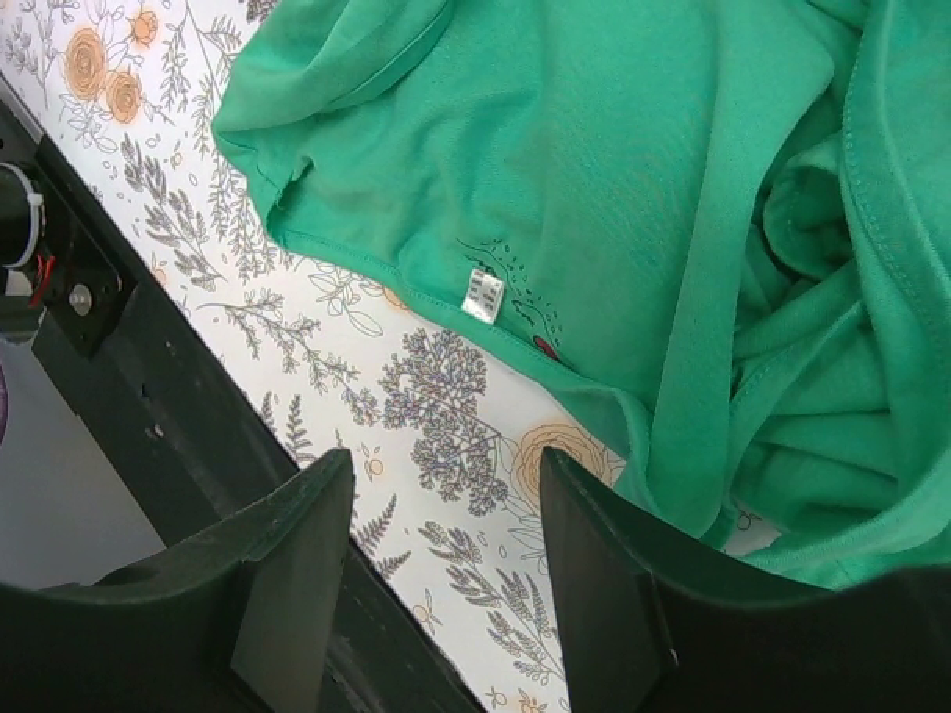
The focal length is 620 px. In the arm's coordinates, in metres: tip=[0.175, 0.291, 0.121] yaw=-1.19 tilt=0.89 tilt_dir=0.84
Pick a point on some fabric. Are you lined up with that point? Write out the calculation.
Fabric: at (717, 241)
Where the gripper would land if lowered straight down: (563, 412)
Gap right in the image ≈ 0.056 m
Gap up in the image ≈ 0.053 m
Image right, in the arm's axes = (cos(yaw), sin(yaw)) = (cos(-1.19), sin(-1.19)) = (0.372, -0.928)
Image up, in the arm's axes = (-sin(yaw), cos(yaw)) = (0.928, 0.372)
Move = gap right * image right + gap up * image up = 0.056 * (0.372, -0.928) + 0.053 * (0.928, 0.372) = (0.070, -0.032) m
New position = tip + move = (0.175, 0.291) + (0.070, -0.032) = (0.245, 0.259) m
Distance to move = sqrt(0.070^2 + (-0.032)^2) = 0.077 m
Lined up (within 0.02 m)? 0.077 >= 0.02, so no
